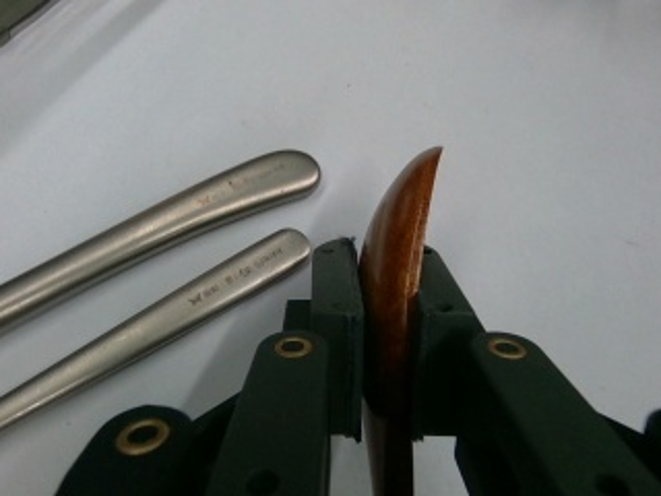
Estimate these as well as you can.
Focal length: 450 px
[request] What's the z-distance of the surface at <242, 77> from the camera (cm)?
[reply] 16.7 centimetres.
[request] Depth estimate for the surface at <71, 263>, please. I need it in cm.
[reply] 12.2 centimetres.
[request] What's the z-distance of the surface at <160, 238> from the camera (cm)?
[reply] 12.9 centimetres.
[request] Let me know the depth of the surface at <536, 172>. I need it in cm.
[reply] 16.5 centimetres.
